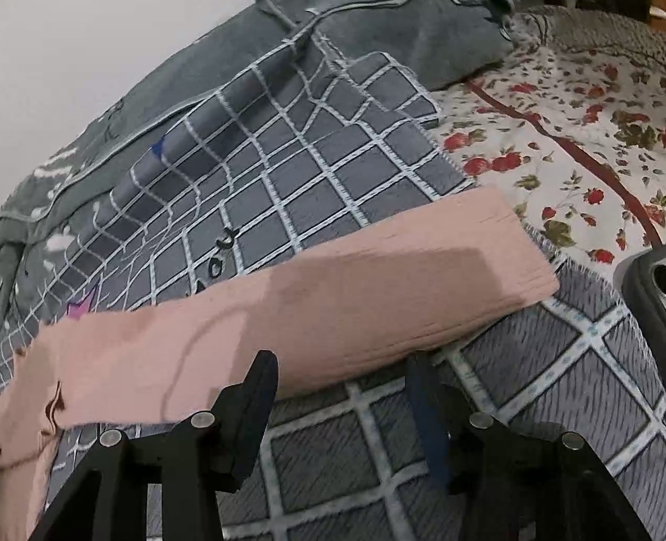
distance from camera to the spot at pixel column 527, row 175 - 6.0 in
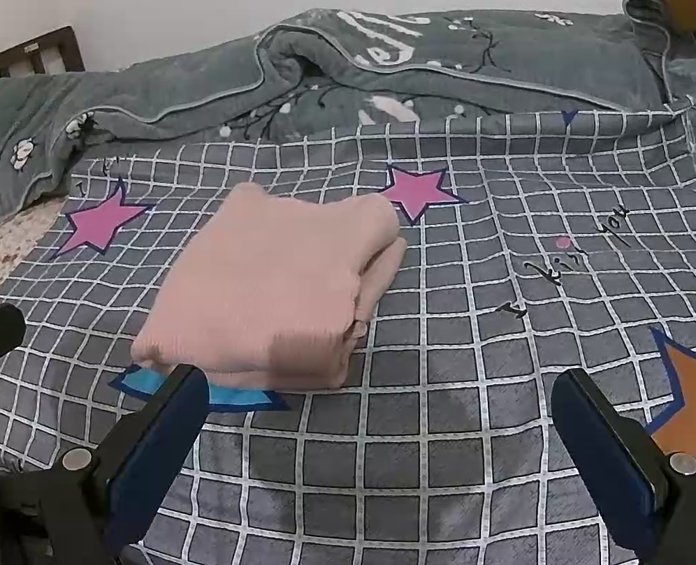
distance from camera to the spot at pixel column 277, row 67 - 24.4 in
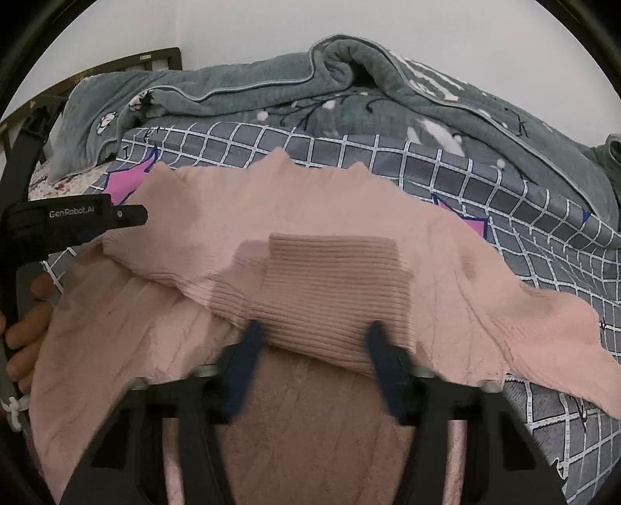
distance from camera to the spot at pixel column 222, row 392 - 2.6 in
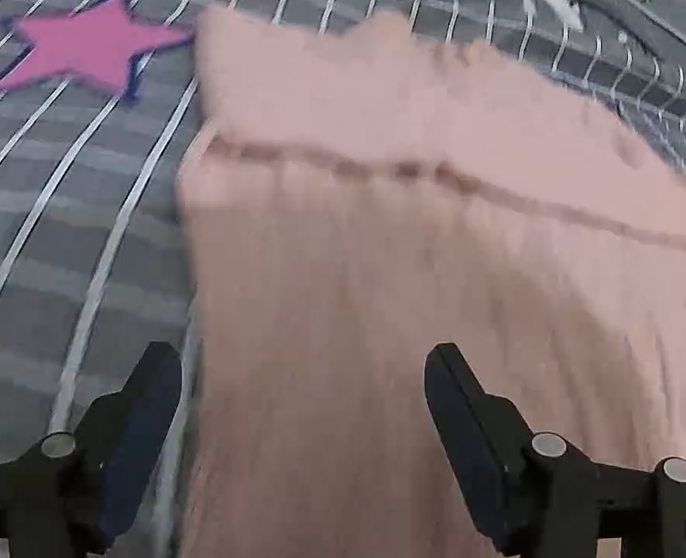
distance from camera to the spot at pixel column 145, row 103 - 10.0 in
